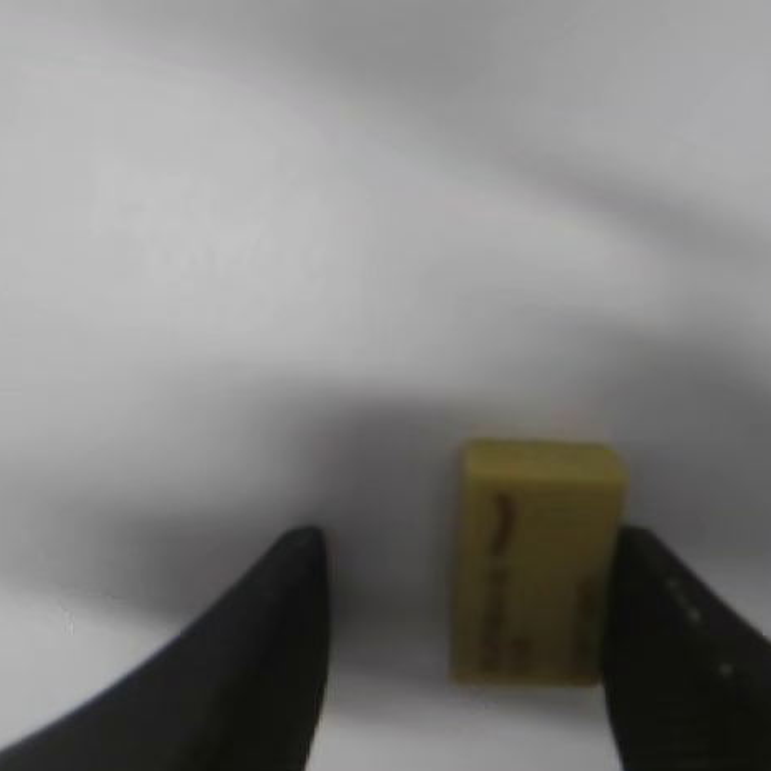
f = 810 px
(1) Give the lateral move that would center the gripper on the yellow rectangular eraser.
Solution: 1.0 cm right
(2) In the gripper's frame of reference, is the yellow rectangular eraser up or down from the jaws' axis, and how much?
Solution: 2.3 cm up
